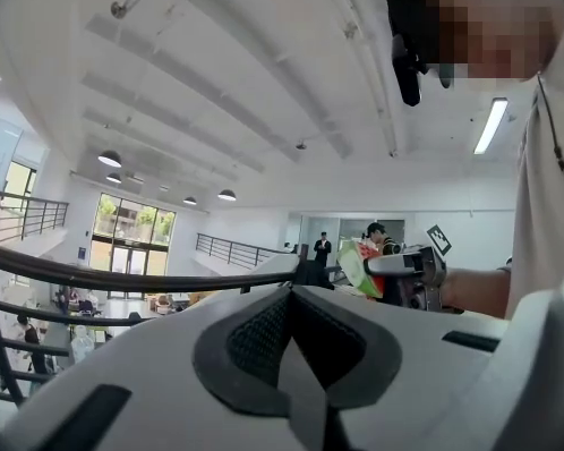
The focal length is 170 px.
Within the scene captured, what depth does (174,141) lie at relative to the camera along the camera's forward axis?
4.173 metres

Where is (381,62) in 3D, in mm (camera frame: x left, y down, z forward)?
(-1159, -1883, 1292)

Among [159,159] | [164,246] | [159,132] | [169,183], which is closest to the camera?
[159,132]

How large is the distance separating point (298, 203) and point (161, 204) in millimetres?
5756

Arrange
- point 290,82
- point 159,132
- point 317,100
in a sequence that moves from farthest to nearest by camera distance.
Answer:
point 159,132, point 317,100, point 290,82

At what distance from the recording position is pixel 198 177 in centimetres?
625.8

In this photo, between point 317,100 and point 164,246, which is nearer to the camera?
point 317,100

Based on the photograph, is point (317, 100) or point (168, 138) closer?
point (317, 100)

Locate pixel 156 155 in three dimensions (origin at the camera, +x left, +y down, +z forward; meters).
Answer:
(4.194, -2.187, 4.720)

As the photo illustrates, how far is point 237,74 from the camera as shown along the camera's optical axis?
216.9 cm

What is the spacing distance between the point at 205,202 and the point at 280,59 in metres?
6.803

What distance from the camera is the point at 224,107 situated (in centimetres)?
287.2

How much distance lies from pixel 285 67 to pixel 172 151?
435.0cm

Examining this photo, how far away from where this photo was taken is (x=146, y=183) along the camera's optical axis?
5.475 meters

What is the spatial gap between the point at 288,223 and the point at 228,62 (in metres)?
4.570

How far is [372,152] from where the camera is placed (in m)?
3.552

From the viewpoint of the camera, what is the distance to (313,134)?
3548 mm

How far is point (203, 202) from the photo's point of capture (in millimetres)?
7422

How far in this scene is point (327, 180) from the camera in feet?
14.771

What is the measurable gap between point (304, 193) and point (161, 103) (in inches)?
171.95

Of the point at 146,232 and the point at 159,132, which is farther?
the point at 146,232

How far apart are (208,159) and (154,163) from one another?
2249 millimetres

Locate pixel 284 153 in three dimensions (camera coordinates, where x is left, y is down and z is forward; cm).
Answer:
(-6.5, -197.5, 444.1)
